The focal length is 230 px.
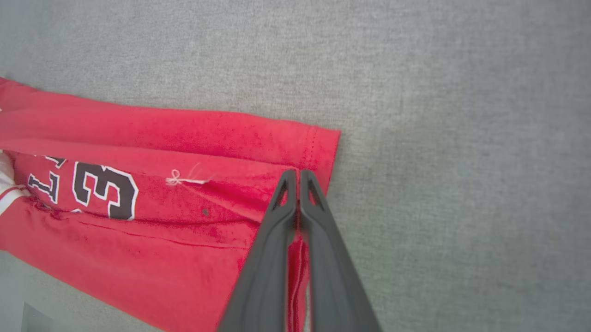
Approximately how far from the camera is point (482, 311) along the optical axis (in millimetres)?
116

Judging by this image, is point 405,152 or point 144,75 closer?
point 405,152

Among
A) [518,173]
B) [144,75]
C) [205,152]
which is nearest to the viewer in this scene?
[518,173]

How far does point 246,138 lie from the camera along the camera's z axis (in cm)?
15.0

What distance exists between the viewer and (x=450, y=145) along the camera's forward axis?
12.4 cm

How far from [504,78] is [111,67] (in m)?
0.300

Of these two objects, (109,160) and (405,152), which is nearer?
(405,152)

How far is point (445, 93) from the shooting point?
127 millimetres

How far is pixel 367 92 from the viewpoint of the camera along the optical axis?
13.7 cm

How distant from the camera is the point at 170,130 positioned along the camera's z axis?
6.59 inches

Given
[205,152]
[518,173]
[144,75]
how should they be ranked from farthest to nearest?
[144,75]
[205,152]
[518,173]

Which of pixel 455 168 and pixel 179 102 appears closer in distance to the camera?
pixel 455 168

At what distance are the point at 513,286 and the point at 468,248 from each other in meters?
0.030

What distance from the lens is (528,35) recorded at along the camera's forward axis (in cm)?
11.9

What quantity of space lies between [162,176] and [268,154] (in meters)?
0.082

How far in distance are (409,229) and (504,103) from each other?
0.286 ft

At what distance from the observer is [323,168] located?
13.6cm

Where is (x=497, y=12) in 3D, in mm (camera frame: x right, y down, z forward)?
(120, -89, 125)

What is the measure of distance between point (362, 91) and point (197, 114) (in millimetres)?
116

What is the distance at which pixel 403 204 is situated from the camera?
0.128 metres

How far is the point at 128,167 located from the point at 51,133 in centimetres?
11.5

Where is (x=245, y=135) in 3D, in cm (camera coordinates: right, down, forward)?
(-3.2, -1.9, 15.0)

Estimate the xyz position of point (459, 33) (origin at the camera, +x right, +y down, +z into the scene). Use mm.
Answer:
(98, -77, 129)
